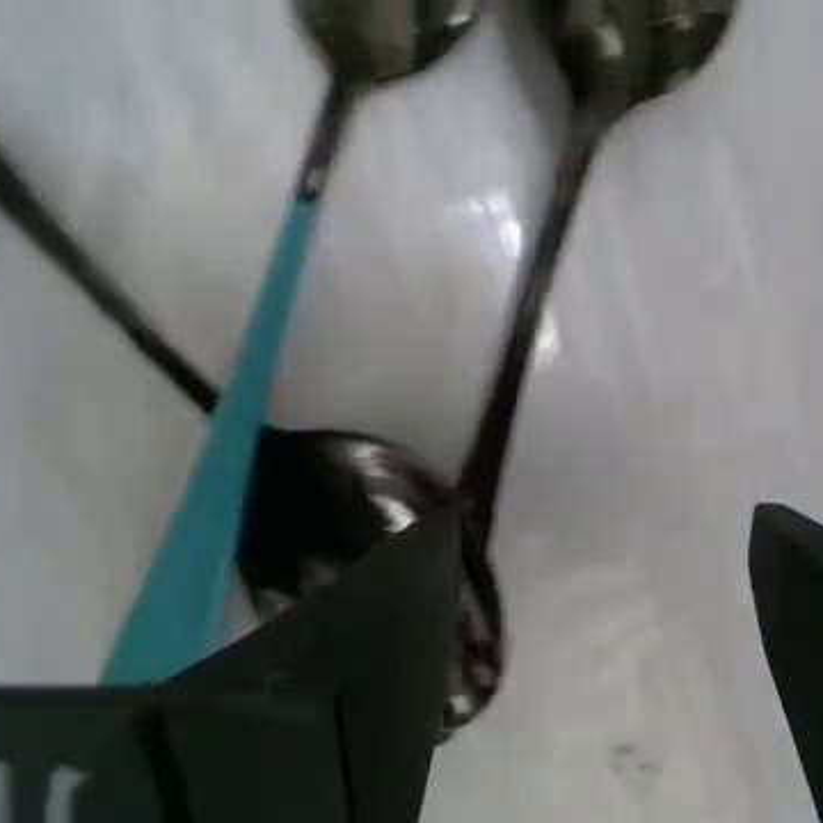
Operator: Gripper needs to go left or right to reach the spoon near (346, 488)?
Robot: With respect to the fingers, the spoon near (346, 488) is located on the left.
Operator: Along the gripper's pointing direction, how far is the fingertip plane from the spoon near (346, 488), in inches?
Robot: Only counting the approach direction, the spoon near (346, 488) is forward of the fingertip plane by 0.8 inches.
